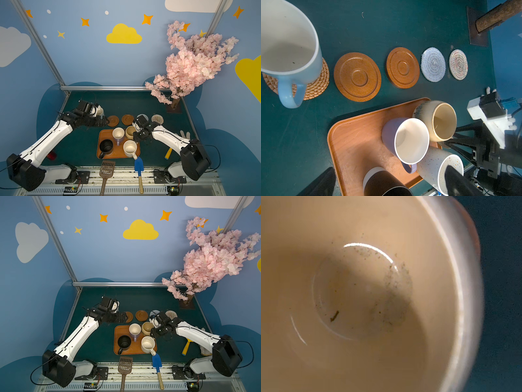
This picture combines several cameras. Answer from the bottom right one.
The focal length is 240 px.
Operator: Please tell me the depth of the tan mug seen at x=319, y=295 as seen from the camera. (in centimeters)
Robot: The camera is 12.8 cm from the tan mug seen at x=319, y=295.
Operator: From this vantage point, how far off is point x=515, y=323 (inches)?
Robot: Roughly 5.9 in from the viewpoint.
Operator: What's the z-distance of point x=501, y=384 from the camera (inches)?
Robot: That's 5.9 in.
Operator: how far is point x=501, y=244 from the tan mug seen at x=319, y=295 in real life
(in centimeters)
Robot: 10.2 cm or so.
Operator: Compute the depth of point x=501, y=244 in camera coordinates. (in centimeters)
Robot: Around 15.0 cm.
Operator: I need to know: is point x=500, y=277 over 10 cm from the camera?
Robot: Yes
